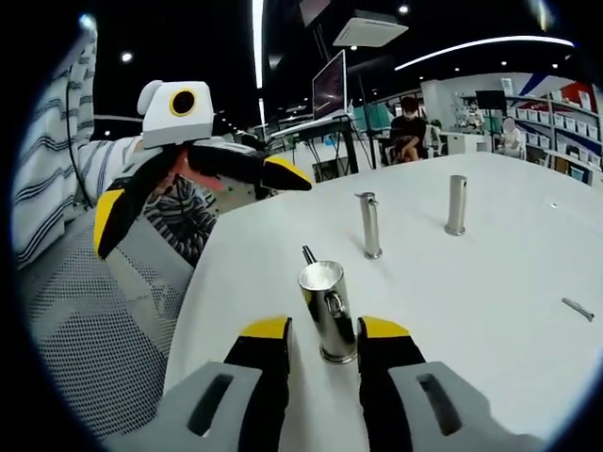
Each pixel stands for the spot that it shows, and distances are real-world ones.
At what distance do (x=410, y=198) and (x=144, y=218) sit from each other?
417 millimetres

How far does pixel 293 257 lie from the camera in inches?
8.84

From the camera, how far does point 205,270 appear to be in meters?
0.236

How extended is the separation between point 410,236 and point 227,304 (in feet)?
0.675

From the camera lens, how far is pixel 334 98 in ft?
1.876

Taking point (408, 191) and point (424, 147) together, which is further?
point (424, 147)

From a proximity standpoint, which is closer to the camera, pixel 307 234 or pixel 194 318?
pixel 194 318

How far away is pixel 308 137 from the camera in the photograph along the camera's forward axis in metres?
0.657

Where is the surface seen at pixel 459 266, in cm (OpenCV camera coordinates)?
(13.0, 3.3, 14.3)

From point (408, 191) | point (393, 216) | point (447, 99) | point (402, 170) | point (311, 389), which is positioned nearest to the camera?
point (311, 389)

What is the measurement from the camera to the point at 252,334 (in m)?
0.086

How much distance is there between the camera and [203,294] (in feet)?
0.624

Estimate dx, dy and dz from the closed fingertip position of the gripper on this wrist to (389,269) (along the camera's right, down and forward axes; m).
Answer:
(0.064, -0.027, 0.043)

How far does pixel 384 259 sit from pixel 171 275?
263 millimetres

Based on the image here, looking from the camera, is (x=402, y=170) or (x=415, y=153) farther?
(x=415, y=153)

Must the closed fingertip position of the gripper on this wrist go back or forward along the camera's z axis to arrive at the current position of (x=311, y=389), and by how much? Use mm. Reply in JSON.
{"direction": "back", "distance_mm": 38}

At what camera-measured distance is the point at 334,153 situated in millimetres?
1935

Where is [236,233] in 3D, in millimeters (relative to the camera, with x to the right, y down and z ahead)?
(-137, 4, 333)

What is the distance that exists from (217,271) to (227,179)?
11.9 centimetres

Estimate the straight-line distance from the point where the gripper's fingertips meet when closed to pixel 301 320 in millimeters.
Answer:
20

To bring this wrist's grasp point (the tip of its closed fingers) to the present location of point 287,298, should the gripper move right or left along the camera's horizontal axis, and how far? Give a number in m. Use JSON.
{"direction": "left", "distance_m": 0.027}

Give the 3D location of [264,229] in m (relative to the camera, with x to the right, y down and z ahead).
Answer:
(-0.081, -0.002, 0.320)

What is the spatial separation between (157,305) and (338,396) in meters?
0.217

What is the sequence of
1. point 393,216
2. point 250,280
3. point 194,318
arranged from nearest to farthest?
point 194,318, point 250,280, point 393,216

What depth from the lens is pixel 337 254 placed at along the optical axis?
210mm

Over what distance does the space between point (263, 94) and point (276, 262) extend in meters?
5.140

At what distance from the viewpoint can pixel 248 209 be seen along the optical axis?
0.452 m
